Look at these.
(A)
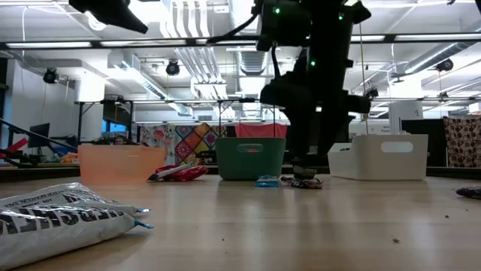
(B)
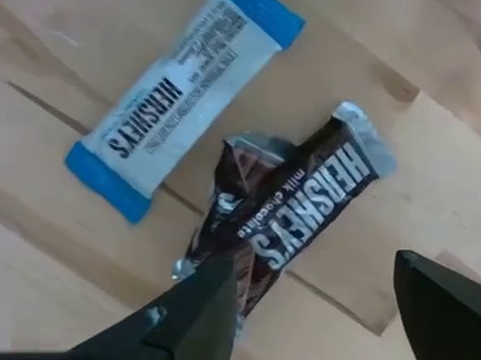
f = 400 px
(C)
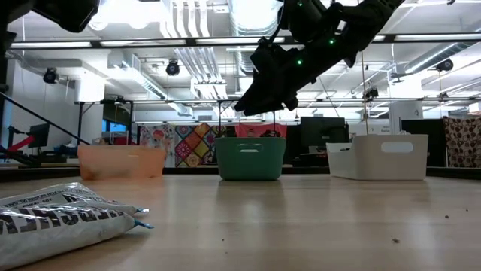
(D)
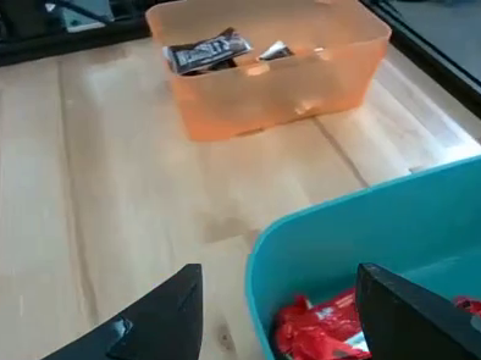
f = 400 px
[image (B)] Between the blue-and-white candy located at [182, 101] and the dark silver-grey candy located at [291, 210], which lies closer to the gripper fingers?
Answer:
dark silver-grey candy
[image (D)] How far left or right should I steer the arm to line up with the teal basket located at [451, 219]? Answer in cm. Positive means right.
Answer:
+10.5
